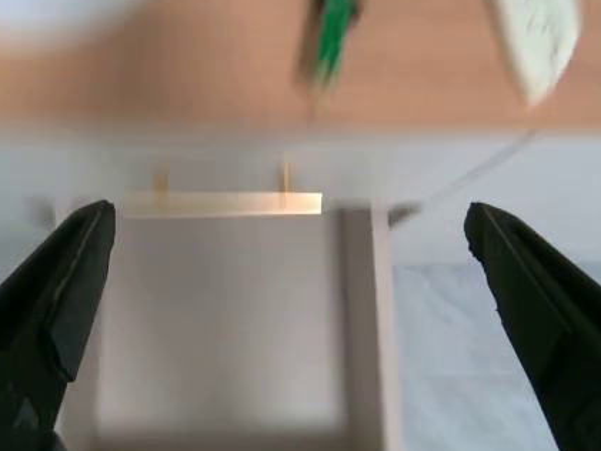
**Question:** what depth is the knife at column 533, row 26 at
Give it in millimetres. Roughly is fine.
**Answer:** 231

**Question:** which one closer to camera, the spot at pixel column 349, row 194 or the spot at pixel column 179, row 426?
**Answer:** spot at pixel column 349, row 194

**Question:** Please report the distance between the lens and the spot at pixel column 364, row 221. Give it in millimetres. Roughly is fine.
**Answer:** 528

**Question:** So how far away from us is the spot at pixel column 257, row 283 in this picture? Give it in millimetres. Roughly is fine.
**Answer:** 624

**Question:** The spot at pixel column 511, row 161 — depth? Give it in millimetres. Roughly is fine.
**Answer:** 316

**Question:** Measure how far the spot at pixel column 349, row 194 and the knife at column 533, row 26 are from each other. Give it in millimetres. Roughly is fine.
**Answer:** 186

**Question:** Measure how far the spot at pixel column 470, row 304 and the spot at pixel column 408, row 306 are from each other. Give it in millimetres. Roughly is fine.
**Answer:** 134

**Question:** what's the real distance the spot at pixel column 364, row 221 to the spot at pixel column 511, row 161
Give it in millimetres. Roughly is fine.
**Answer:** 225

